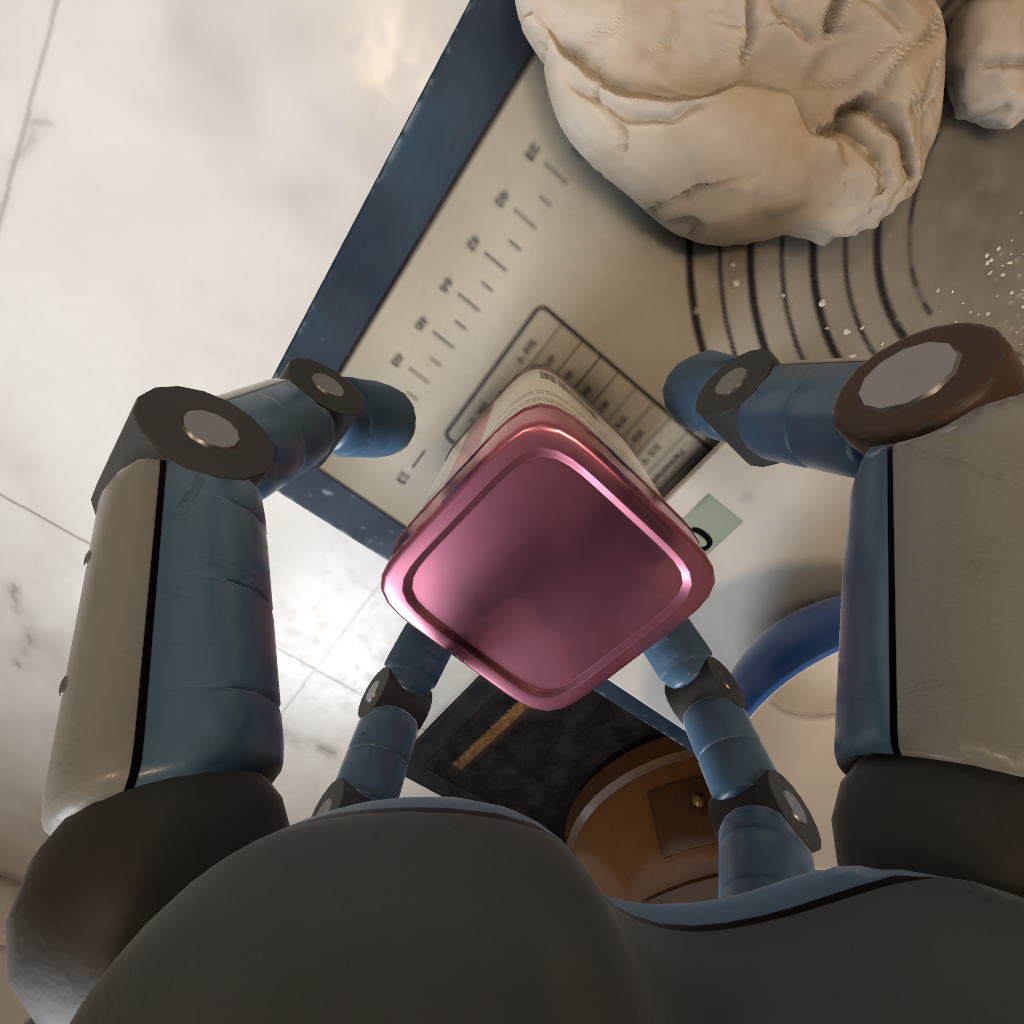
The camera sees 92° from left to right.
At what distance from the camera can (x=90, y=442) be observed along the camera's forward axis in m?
0.70

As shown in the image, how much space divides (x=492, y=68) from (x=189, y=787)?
0.785ft

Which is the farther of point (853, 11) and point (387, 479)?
point (387, 479)

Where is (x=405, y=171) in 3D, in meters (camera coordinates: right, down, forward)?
(-0.043, -0.139, 0.199)

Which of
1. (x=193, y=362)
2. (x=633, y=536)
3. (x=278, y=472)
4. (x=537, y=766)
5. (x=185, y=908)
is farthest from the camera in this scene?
(x=537, y=766)

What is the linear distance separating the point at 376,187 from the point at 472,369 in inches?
3.21

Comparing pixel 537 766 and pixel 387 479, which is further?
pixel 537 766

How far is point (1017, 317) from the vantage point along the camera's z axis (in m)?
0.21

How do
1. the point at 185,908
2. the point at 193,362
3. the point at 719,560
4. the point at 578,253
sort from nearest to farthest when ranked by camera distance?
the point at 185,908
the point at 578,253
the point at 719,560
the point at 193,362

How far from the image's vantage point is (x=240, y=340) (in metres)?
0.63

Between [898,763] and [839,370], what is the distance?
0.07m

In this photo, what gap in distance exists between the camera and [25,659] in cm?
86.8

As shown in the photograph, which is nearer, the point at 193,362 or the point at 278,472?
the point at 278,472

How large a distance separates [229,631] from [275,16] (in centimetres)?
71.6

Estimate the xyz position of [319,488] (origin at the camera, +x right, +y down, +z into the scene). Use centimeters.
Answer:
(-10.1, -1.2, 25.7)

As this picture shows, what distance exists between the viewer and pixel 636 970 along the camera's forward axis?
0.03 metres

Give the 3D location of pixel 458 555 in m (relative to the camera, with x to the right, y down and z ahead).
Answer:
(-0.015, 0.012, 0.138)

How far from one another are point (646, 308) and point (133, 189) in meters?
0.68

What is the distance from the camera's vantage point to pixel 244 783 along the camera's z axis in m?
0.05

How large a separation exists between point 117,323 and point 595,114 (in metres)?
0.72

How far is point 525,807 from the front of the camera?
97.2 cm

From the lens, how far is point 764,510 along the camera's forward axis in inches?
9.17

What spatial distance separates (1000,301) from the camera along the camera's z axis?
210mm
